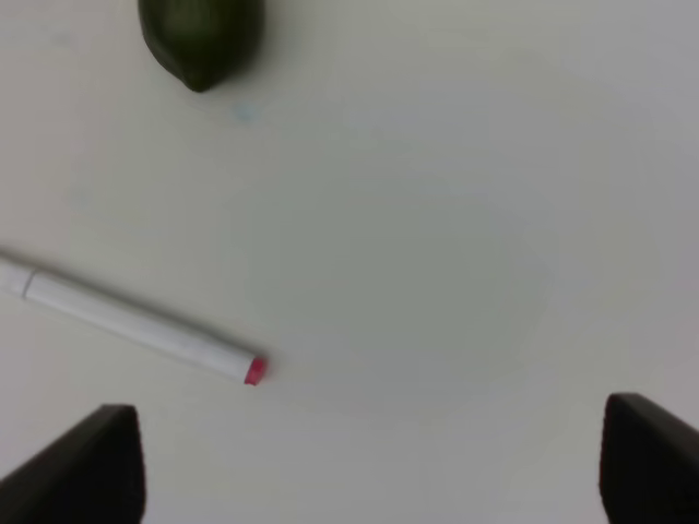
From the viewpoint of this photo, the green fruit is 26.9 centimeters away.
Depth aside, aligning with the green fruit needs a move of 6.3 centimeters to the left and 5.9 centimeters up.
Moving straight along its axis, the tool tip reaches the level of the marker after 17.1 centimeters.
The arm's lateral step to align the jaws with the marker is 10.2 centimeters to the left.
